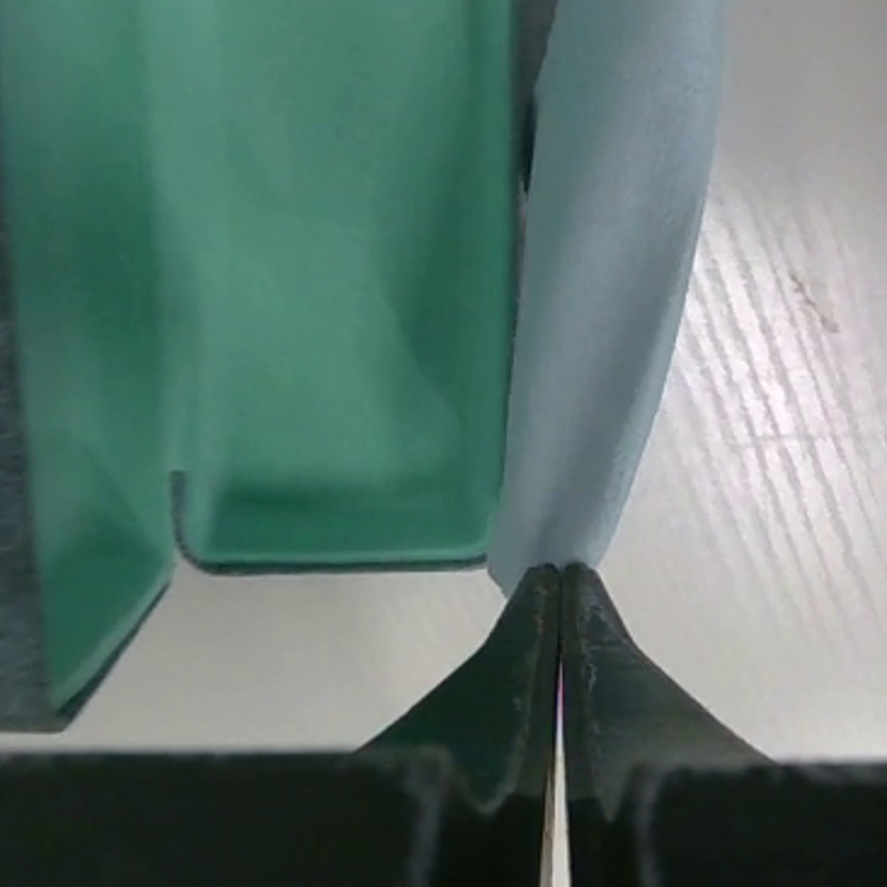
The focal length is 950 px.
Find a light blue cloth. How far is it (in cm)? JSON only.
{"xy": [631, 61], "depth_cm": 16.0}
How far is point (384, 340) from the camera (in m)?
0.193
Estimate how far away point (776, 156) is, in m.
0.206
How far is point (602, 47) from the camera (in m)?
0.162
